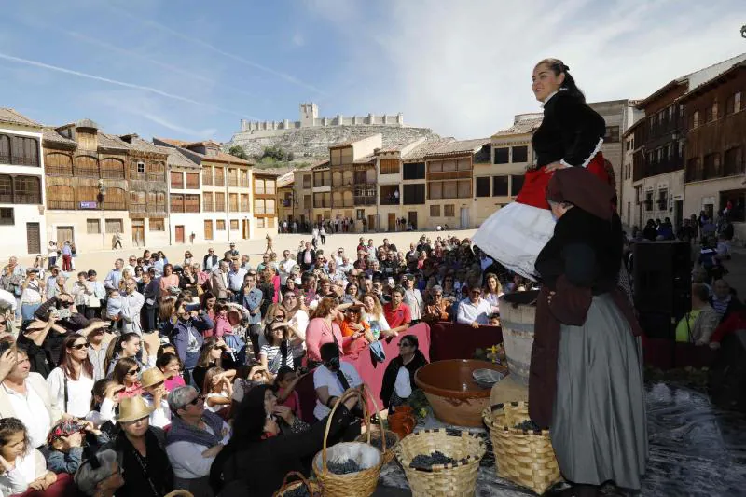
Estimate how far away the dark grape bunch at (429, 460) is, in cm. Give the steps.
Edges: (410, 466), (453, 458)
True size ≈ 27.2 cm
Size in pixels = sqrt((453 - 410)^2 + (466 - 458)^2) = 44 px
Focal length ≈ 500 px
Distance from the camera = focal length * true size / size in pixels = 500 * 27.2 / 44 = 309.1 cm
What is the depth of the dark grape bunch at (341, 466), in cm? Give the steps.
Edges: (328, 469), (359, 465)
True size ≈ 20.5 cm
Size in pixels = sqrt((359 - 328)^2 + (469 - 465)^2) = 31 px
Distance from the camera = focal length * true size / size in pixels = 500 * 20.5 / 31 = 330.6 cm
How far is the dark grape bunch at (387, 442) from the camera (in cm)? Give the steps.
Edges: (370, 440), (396, 440)
True size ≈ 19.6 cm
Size in pixels = 396 - 370 = 26 px
Distance from the camera = focal length * true size / size in pixels = 500 * 19.6 / 26 = 376.9 cm
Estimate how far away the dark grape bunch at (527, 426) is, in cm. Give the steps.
Edges: (514, 428), (541, 429)
True size ≈ 17.2 cm
Size in pixels = sqrt((541 - 514)^2 + (429 - 428)^2) = 27 px
Distance from the camera = focal length * true size / size in pixels = 500 * 17.2 / 27 = 318.5 cm
